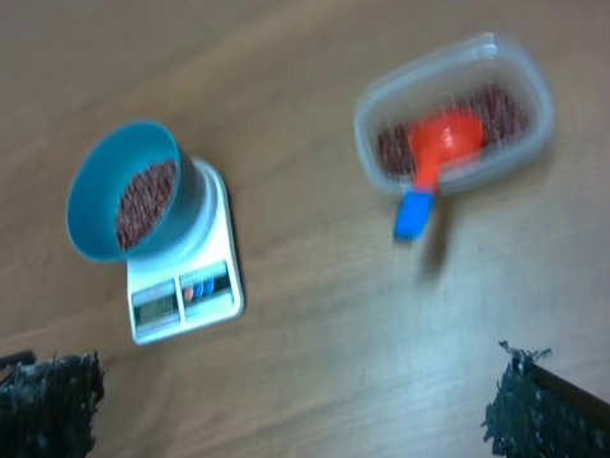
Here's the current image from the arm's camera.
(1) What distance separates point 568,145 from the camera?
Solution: Approximately 38.1 centimetres
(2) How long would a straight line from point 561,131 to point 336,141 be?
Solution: Approximately 22.8 centimetres
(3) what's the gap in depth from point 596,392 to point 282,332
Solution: Approximately 12.0 centimetres
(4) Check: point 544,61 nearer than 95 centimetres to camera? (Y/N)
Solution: Y
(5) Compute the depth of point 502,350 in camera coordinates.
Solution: Approximately 35.0 centimetres
